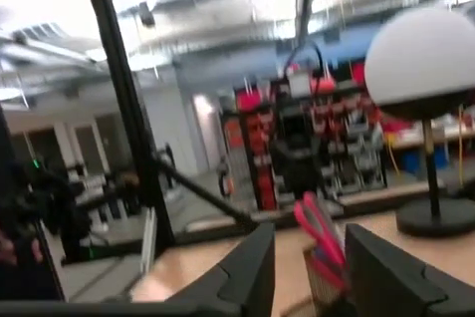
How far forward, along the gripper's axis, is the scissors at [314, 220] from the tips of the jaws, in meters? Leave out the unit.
0.253
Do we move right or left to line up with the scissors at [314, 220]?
right
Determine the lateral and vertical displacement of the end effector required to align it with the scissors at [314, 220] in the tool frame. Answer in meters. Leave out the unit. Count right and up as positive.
0.034, -0.127
